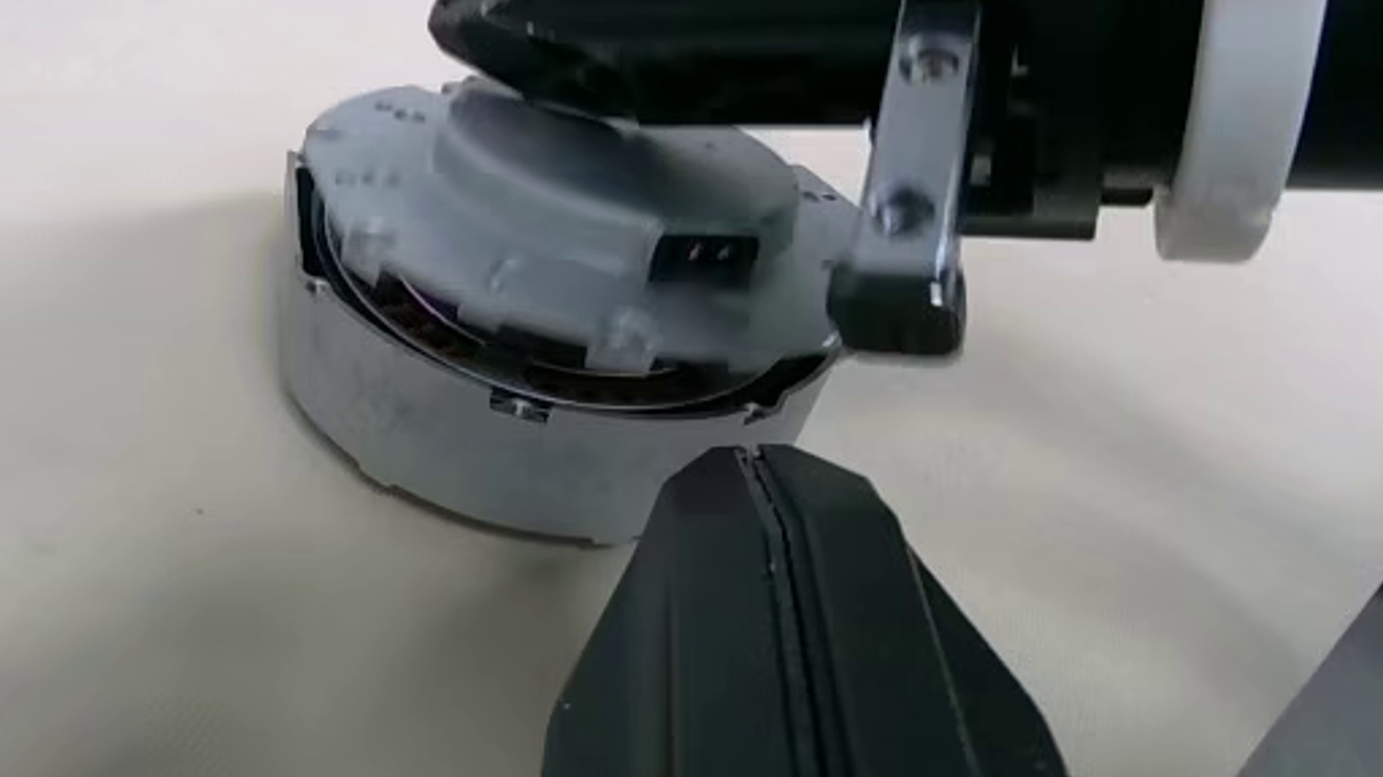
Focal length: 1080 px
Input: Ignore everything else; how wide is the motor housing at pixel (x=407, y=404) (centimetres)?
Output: Around 7.7 cm across.
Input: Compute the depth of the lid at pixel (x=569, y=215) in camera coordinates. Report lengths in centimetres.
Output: Depth: 14.7 cm.
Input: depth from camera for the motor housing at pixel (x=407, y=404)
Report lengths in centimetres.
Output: About 14.8 cm from the camera.
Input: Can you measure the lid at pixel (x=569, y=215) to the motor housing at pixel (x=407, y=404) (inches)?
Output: I get 1.4 in.
